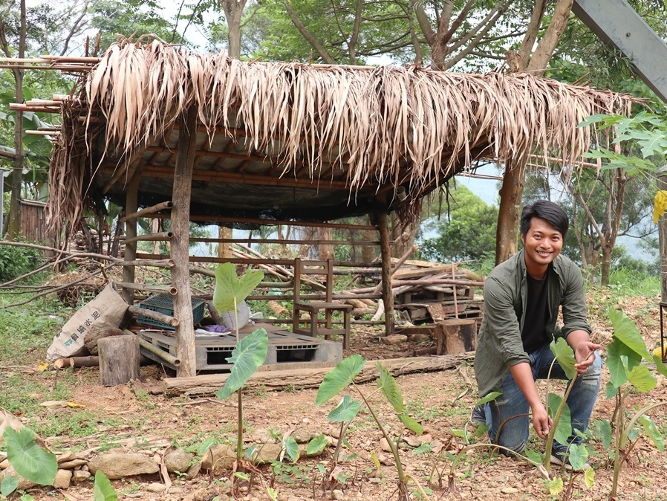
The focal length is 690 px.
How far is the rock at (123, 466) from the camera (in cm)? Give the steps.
Endpoints: (88, 466), (158, 466)
True size ≈ 30.4 cm
Apparent size = 158 − 88 = 70 px
Depth = focal length × true size ÷ apparent size = 690 × 30.4 ÷ 70 = 299.7 cm
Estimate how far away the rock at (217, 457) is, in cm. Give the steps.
Endpoints: (201, 458), (237, 458)
True size ≈ 15.6 cm
Apparent size = 237 − 201 = 36 px
Depth = focal length × true size ÷ apparent size = 690 × 15.6 ÷ 36 = 299.0 cm
